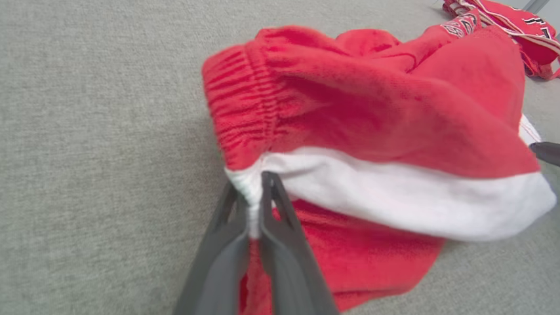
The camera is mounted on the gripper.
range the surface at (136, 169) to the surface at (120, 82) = 2.2 inches
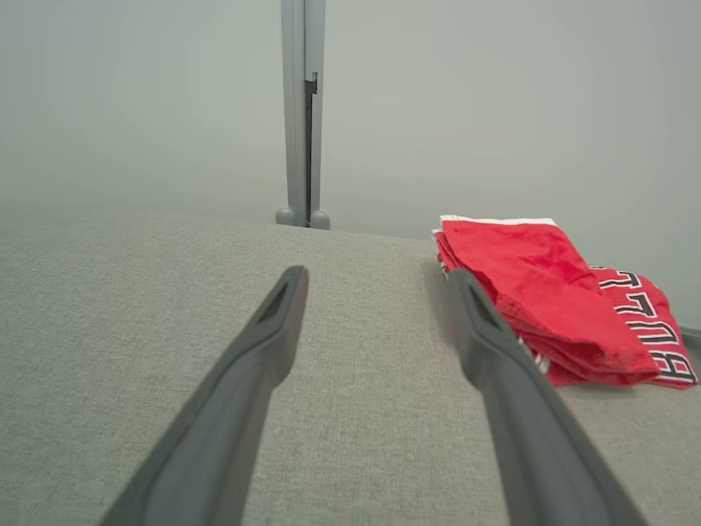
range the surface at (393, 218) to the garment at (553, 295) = 18.3 inches
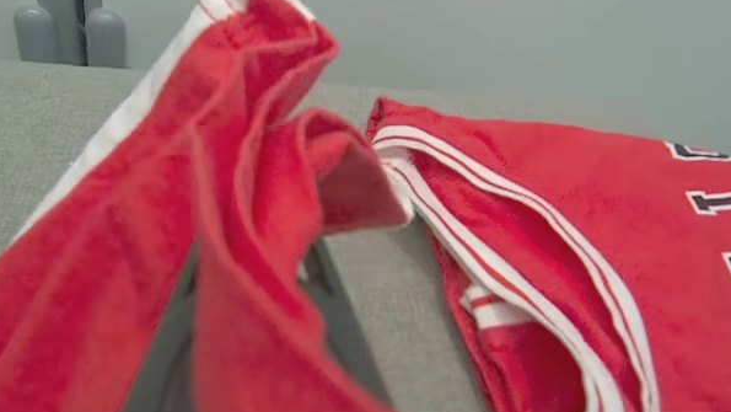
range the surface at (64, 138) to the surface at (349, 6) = 15.5 inches
